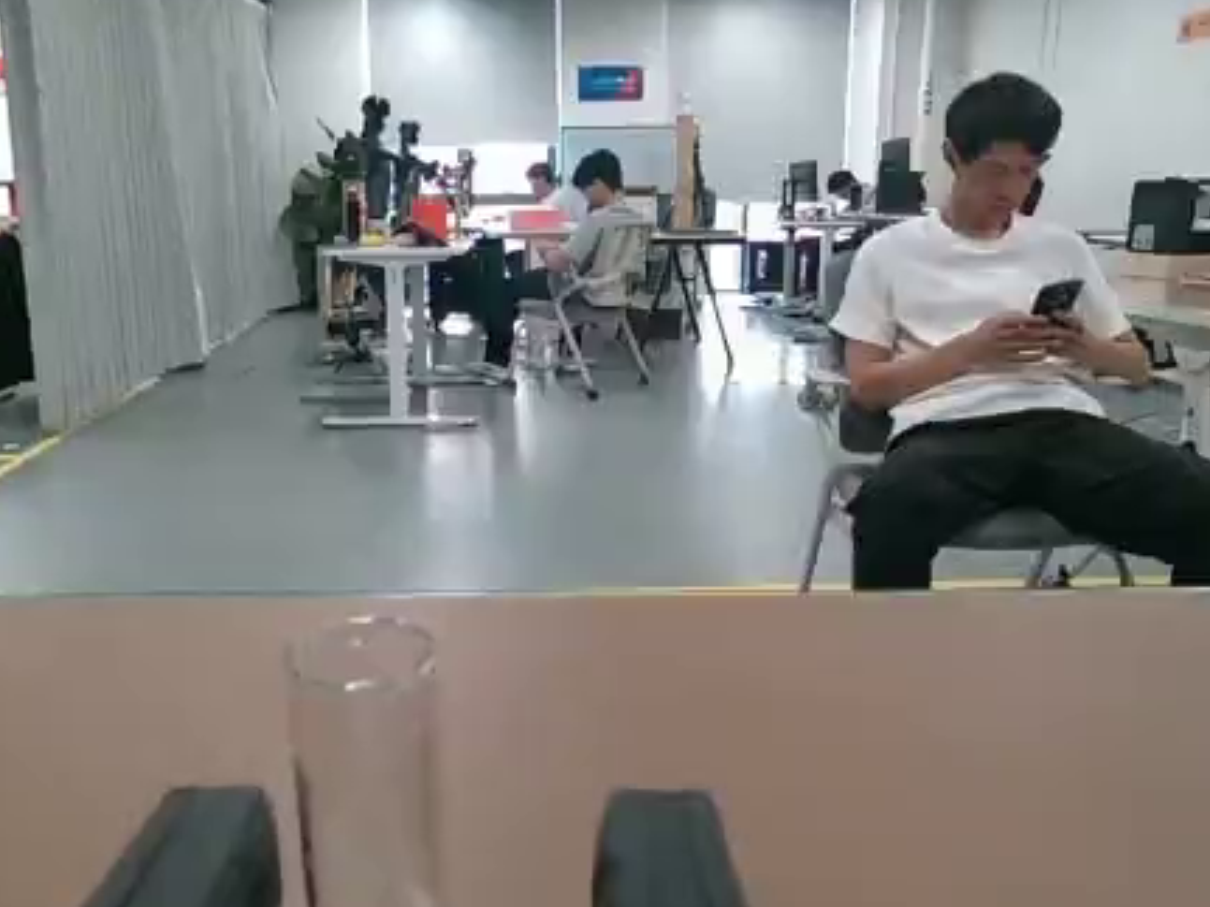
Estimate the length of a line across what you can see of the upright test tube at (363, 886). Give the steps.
True size ≈ 1.7 cm
Endpoints: (307, 892), (438, 880)
Size in the image = √((438 − 307)² + (892 − 880)²) = 132 px
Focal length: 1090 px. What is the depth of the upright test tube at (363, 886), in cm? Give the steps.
Distance from the camera = focal length × true size ÷ size in the image = 1090 × 1.7 ÷ 132 = 14.0 cm
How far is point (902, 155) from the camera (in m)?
6.184
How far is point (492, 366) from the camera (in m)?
5.528
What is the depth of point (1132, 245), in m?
2.329
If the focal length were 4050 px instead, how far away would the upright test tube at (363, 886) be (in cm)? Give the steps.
Distance from the camera = focal length × true size ÷ size in the image = 4050 × 1.7 ÷ 132 = 52.2 cm
